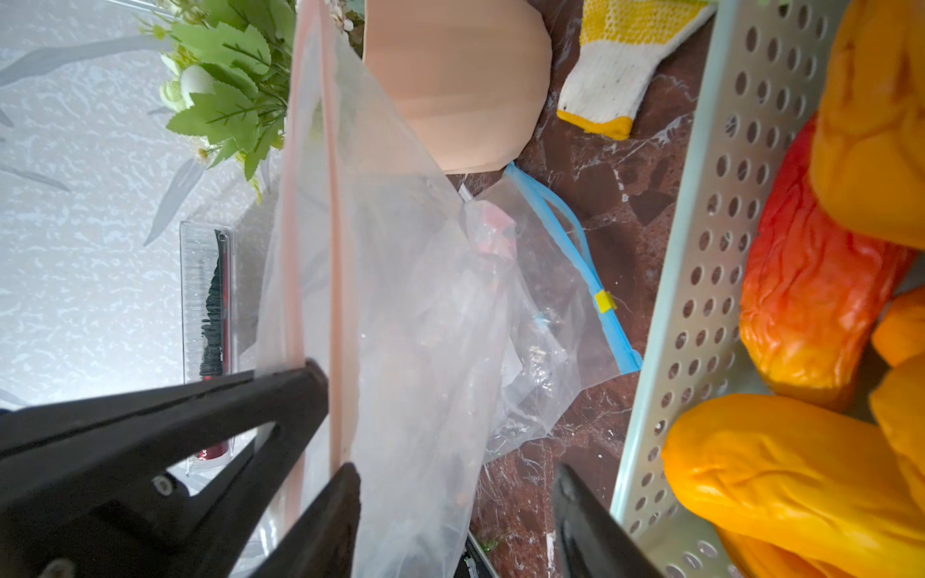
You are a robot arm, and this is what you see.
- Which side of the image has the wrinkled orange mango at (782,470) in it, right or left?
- right
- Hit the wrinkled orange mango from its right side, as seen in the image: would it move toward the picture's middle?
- yes
